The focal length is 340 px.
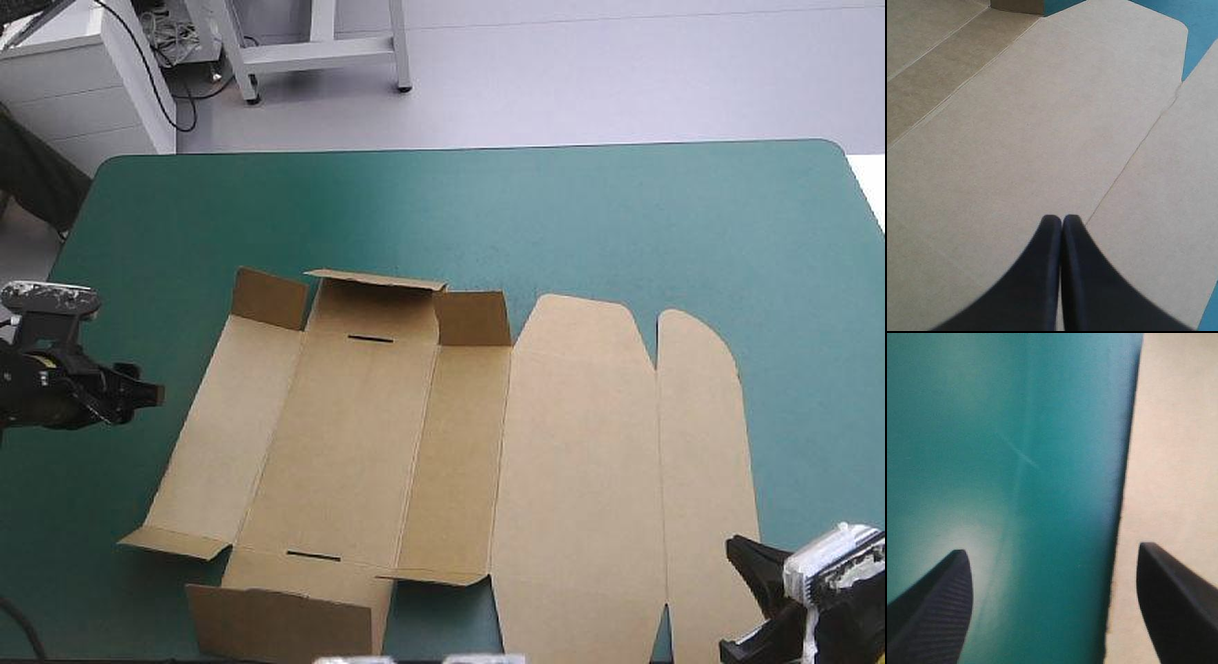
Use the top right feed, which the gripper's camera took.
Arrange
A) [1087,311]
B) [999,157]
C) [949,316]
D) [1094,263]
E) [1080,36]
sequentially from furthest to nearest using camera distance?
[1080,36] → [999,157] → [949,316] → [1094,263] → [1087,311]

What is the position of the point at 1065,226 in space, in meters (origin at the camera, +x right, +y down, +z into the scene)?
(0.004, 0.019, 0.108)

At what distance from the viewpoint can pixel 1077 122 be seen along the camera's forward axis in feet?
1.08

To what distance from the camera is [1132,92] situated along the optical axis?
34.9 centimetres

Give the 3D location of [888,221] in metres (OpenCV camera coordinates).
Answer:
(-0.133, 0.045, 0.283)

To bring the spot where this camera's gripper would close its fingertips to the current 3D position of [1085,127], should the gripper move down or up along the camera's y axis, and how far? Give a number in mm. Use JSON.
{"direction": "up", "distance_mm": 63}

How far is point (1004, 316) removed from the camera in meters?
0.07

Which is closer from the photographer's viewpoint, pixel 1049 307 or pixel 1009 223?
pixel 1049 307

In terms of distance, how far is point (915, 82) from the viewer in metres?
0.37

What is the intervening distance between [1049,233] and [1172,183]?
0.700ft

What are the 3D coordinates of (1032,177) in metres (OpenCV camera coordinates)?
(-0.018, 0.010, 0.299)

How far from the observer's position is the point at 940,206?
0.945 feet

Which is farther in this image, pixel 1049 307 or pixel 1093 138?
pixel 1093 138

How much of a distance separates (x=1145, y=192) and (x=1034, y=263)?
0.22 meters

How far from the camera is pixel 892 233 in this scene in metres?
0.28

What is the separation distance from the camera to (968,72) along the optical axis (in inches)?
14.84

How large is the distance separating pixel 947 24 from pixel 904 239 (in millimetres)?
283

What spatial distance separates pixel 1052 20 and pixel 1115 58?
0.342 ft

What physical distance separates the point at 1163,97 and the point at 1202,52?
0.284 feet

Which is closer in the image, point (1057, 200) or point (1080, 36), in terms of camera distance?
point (1057, 200)

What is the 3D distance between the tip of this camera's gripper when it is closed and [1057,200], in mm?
162

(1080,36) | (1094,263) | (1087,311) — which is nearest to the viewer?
(1087,311)

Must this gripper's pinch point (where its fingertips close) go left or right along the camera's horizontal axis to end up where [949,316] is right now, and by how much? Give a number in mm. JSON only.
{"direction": "left", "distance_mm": 74}

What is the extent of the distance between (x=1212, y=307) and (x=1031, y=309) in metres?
0.22

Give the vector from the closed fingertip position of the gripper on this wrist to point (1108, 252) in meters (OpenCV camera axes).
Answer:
(0.039, 0.039, 0.137)

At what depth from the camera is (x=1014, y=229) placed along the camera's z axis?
273 mm

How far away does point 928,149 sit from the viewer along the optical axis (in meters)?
0.32
